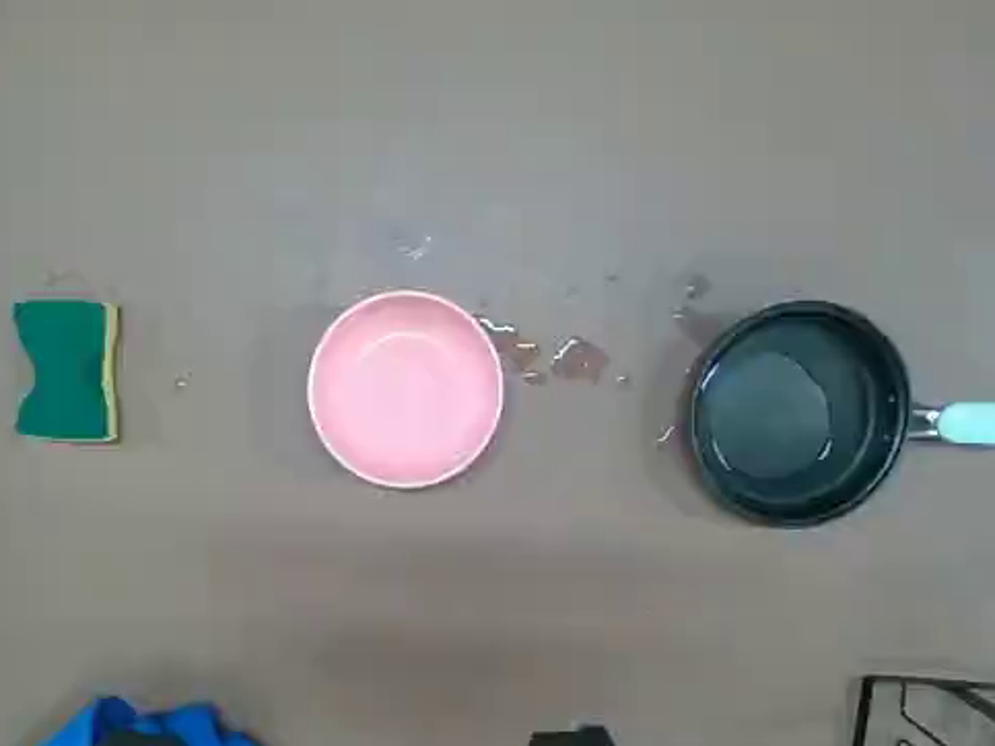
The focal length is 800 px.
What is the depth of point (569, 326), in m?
0.592
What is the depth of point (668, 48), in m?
0.560
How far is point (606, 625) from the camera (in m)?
0.627
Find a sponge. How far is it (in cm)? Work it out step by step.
Location: (69, 334)
Endpoints: (65, 299), (65, 439)
Apparent size = 439 - 299 = 140 px
Real size ~ 10.3 cm
Distance from the camera = focal length * real size / apparent size = 800 * 10.3 / 140 = 58.9 cm
